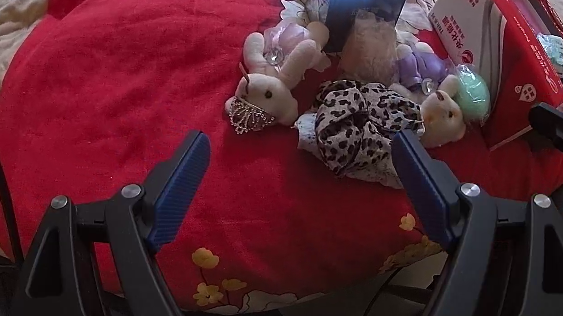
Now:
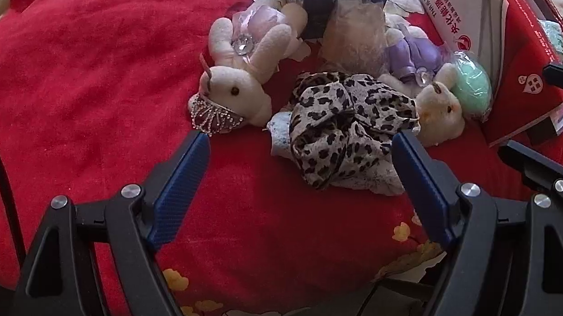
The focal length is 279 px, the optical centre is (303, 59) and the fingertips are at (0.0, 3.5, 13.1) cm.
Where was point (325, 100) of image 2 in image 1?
[344, 102]
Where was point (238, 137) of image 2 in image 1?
[268, 134]
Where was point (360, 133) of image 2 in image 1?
[372, 131]
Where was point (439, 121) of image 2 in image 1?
[441, 124]
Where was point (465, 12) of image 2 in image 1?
[468, 29]
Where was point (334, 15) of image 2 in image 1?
[352, 32]
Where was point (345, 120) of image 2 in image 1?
[360, 120]
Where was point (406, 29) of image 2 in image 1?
[414, 45]
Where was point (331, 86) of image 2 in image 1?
[349, 91]
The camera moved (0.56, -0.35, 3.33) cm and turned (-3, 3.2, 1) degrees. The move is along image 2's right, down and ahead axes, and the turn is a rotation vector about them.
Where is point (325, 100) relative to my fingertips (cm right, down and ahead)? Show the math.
Match in image 1: (344, 102)
Lens distortion: too large to triangulate
Depth ≈ 14.1 cm
Right of the camera = (x − centre x) × depth / focal length = (325 − 303) × 14.1 / 279 = 1.1 cm
Down from the camera = (y − centre y) × depth / focal length = (100 − 59) × 14.1 / 279 = 2.1 cm
From the fingertips = (right, down, depth) − fingertips = (1.1, 2.1, 14.1) − (0.0, 3.5, 13.1) = (1.1, -1.4, 1.0) cm
Between the fingers? maybe
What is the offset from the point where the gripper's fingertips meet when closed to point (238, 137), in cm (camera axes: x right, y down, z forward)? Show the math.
Match in image 1: (268, 134)
Lens distortion: small
With the camera's turn undone = (268, 134) rotated by (3, -3.2, -1) degrees = (254, 120)
Shift in y = 120 − 137 = -17 px
Pixels from centre = 120 − 59 = 61 px
Depth = (focal length × move down − pixels from centre × move ahead) / shift = (279 × (-0.35) − 61 × 3.33) / (-17) = (-97.65 − 203.13) / (-17) = -300.78 / (-17) = 17.7 cm
Right of the camera ≈ -4.3 cm
Down from the camera ≈ 5.3 cm
From the fingertips = (right, down, depth) − fingertips = (-4.3, 5.3, 17.7) − (0.0, 3.5, 13.1) = (-4.3, 1.8, 4.6) cm
Between the fingers? no
